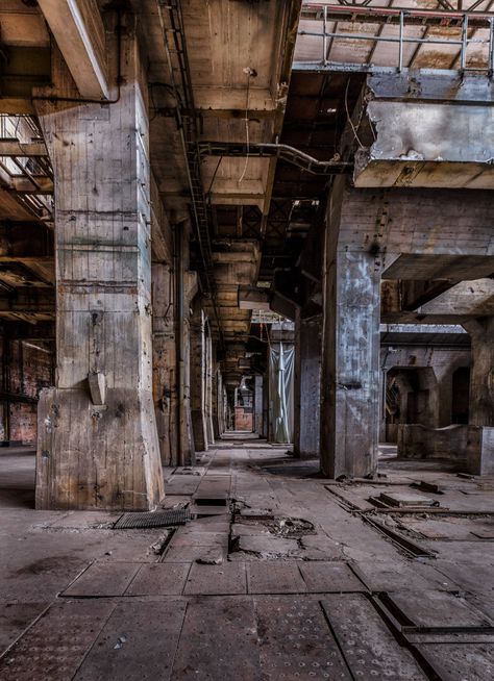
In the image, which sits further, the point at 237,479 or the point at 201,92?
the point at 237,479

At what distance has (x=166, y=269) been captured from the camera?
29.7 feet

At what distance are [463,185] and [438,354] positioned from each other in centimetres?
1383

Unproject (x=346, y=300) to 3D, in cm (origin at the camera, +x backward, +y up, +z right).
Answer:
(-761, 78, 194)

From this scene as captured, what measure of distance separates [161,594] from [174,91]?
5802 millimetres

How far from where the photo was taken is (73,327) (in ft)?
15.6

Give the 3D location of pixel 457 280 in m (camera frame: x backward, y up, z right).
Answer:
(-9.25, 1.42, 4.99)

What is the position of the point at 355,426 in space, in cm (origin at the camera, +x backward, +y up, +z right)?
(-736, -162, 206)

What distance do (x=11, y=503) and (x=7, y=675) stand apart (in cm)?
351

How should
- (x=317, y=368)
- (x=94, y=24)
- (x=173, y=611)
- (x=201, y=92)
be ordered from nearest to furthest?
1. (x=173, y=611)
2. (x=94, y=24)
3. (x=201, y=92)
4. (x=317, y=368)

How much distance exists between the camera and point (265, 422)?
2480cm

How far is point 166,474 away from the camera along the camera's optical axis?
7223 millimetres

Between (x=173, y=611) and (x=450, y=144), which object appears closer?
(x=173, y=611)

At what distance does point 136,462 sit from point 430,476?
6.28 m

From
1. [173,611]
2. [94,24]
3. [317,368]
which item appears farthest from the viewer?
[317,368]

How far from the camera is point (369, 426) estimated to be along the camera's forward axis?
7.39 metres

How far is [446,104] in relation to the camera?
6.38m

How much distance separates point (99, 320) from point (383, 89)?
19.0 ft

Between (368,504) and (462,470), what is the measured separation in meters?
5.07

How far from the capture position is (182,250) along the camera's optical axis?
9.59 metres

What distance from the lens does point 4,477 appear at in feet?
22.2

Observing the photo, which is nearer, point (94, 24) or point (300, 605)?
point (300, 605)

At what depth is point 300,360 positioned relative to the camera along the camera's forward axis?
11.2m
